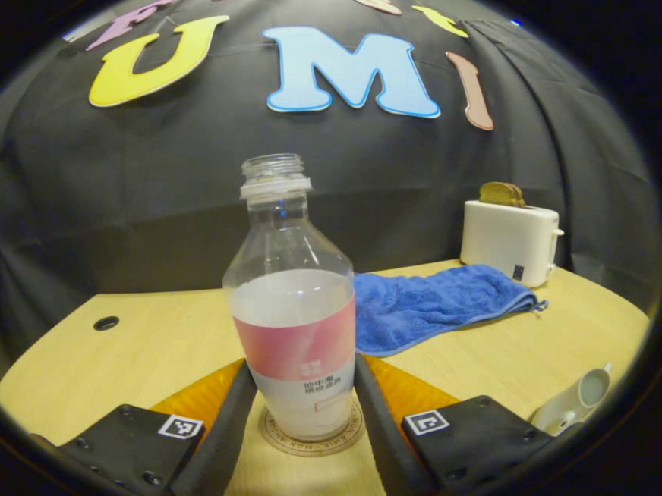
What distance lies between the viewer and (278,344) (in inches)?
3.59

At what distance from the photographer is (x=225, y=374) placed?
0.107 meters

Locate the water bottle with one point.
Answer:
[294, 309]

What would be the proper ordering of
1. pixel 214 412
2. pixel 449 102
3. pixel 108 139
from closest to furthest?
pixel 214 412, pixel 108 139, pixel 449 102

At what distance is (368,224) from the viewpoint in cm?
47.7

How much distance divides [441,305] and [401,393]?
25.3 centimetres

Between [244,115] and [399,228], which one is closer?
[244,115]

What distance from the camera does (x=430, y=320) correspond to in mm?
295

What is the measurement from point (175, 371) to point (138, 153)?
16.86 inches

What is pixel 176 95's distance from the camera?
11.86 inches

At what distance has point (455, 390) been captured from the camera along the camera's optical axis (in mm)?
181

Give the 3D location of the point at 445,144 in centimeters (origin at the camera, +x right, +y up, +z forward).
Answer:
(26.9, 26.6, 46.5)

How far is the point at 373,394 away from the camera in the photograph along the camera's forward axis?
0.093m

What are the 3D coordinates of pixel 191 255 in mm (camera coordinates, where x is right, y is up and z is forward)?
(-263, -14, 405)

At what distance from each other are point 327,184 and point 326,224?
0.276 ft

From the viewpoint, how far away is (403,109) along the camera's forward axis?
1.384ft

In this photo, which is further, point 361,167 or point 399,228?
point 399,228

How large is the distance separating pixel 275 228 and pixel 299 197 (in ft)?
0.060
